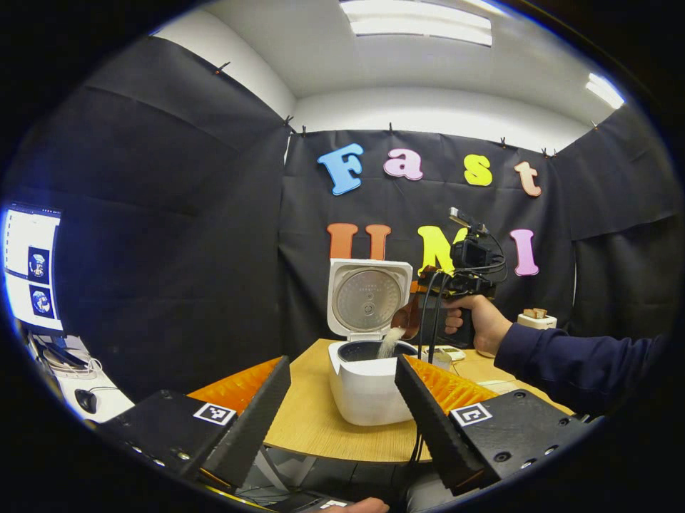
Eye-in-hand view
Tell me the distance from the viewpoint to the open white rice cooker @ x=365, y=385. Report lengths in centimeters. Approx. 30.2 cm.
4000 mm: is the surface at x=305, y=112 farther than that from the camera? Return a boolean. False
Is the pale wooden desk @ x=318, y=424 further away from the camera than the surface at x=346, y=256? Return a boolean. False
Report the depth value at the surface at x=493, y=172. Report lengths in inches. Approx. 39.7 in.
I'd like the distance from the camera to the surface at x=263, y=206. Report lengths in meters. Approx. 0.984 m.
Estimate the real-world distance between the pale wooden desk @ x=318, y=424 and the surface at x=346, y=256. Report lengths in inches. Approx. 32.8 in.
